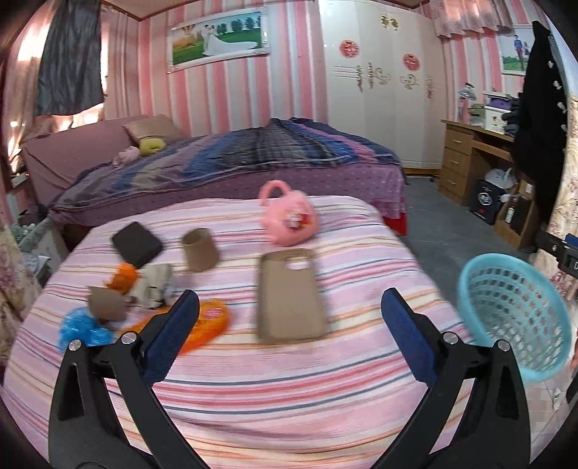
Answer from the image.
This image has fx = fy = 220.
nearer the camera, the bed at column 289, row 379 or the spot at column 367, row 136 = The bed at column 289, row 379
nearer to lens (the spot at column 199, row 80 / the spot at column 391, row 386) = The spot at column 391, row 386
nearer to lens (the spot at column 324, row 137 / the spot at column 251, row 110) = The spot at column 324, row 137
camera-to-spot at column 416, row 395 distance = 0.13 metres
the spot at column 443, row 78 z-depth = 1.73 metres
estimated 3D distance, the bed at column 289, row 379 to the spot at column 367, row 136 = 2.39 metres
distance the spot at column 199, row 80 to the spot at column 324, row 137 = 2.13 metres
